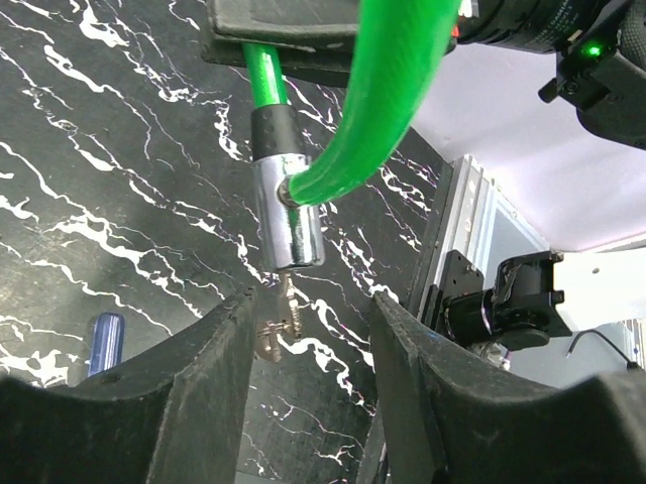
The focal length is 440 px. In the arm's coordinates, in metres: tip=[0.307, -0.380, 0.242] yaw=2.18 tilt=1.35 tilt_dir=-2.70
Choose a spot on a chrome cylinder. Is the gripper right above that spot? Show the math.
Chrome cylinder: pixel (292, 227)
Going straight down, the gripper lands at: (131, 372)
Error right in the image ~ -0.013 m (measured in the arm's xy plane; from this camera angle, the point appears right of the landing spot)
Error up in the image ~ 0.019 m
Image right, in the arm's axes = (cos(yaw), sin(yaw)) = (cos(2.18), sin(2.18)) = (-0.572, 0.820)
Image up, in the arm's axes = (-sin(yaw), cos(yaw)) = (-0.820, -0.572)
Move = error right * image right + error up * image up = -0.013 * (-0.572, 0.820) + 0.019 * (-0.820, -0.572) = (-0.008, -0.022) m
Goal = tip + move = (0.307, -0.380) + (-0.008, -0.022) = (0.299, -0.402) m
Length of the move = sqrt((-0.008)**2 + (-0.022)**2) = 0.023 m
Lined up (within 0.02 m)? 0.023 >= 0.02, so no
